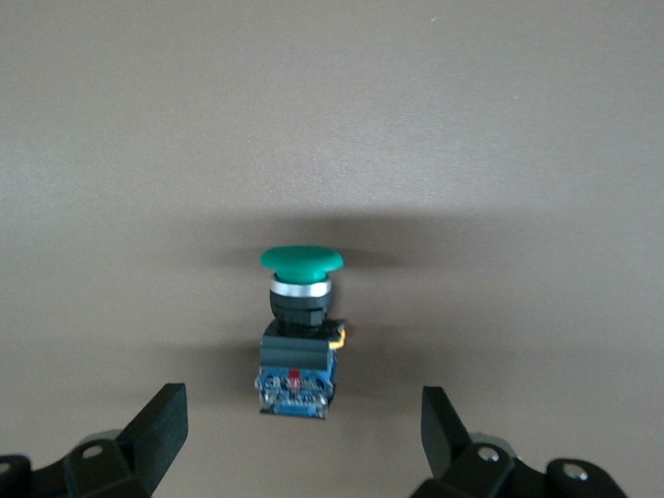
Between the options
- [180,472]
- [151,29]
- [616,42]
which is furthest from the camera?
[180,472]

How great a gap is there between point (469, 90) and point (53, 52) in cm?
21.5

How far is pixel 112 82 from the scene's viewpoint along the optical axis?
0.208 meters

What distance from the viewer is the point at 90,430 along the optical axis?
23.5 cm

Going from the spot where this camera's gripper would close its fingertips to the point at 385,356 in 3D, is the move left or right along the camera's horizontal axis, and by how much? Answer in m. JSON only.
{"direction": "right", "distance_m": 0.037}

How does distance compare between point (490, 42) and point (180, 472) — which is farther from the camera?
point (180, 472)

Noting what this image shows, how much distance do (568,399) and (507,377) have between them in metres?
0.032

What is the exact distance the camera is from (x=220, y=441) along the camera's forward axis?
22.7cm

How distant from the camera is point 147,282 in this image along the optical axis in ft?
0.720

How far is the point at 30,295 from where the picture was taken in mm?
228

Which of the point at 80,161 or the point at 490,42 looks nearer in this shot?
the point at 490,42

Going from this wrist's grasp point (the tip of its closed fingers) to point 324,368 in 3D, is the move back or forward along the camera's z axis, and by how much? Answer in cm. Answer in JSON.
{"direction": "forward", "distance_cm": 2.1}

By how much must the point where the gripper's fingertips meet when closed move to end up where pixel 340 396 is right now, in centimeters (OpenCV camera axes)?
(1.4, 1.9, 5.2)

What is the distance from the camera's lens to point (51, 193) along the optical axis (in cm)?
21.9

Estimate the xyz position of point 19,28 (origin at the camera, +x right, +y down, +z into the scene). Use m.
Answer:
(-0.166, -0.117, 0.210)

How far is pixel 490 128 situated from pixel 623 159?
0.063 meters

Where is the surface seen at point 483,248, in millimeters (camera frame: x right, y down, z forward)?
(74, -1, 198)

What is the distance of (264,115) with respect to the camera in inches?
7.94

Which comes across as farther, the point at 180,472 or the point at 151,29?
the point at 180,472

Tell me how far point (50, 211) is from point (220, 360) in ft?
0.412

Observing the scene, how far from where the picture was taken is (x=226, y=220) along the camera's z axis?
211 millimetres

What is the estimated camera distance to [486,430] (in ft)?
0.687

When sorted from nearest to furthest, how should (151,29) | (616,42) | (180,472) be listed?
(616,42) < (151,29) < (180,472)

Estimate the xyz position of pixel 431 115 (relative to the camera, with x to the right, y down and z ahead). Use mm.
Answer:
(47, -65, 193)

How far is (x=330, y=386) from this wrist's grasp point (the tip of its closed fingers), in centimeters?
2.5

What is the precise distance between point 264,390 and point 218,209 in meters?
0.094

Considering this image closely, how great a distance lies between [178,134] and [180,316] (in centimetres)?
9.8
